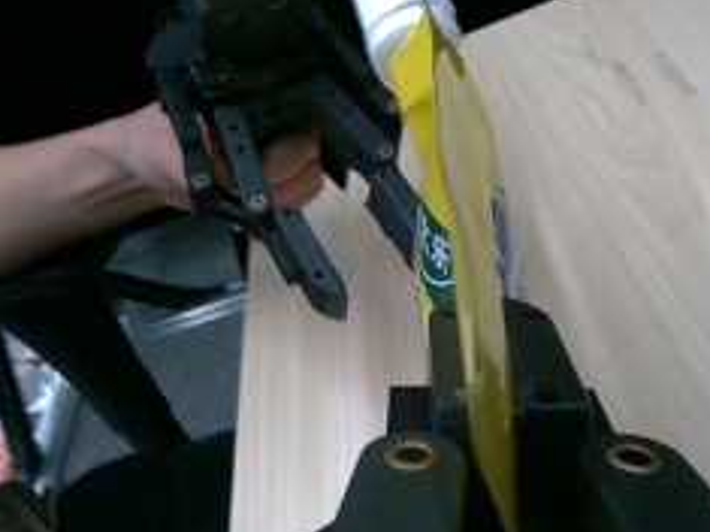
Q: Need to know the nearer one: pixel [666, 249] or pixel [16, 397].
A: Pixel [666, 249].
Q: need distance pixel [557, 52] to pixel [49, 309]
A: 42.2 cm.
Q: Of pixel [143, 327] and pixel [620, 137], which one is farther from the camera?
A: Pixel [143, 327].
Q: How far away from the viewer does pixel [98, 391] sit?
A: 60.0 cm.
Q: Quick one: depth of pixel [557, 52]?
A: 45.1 cm.
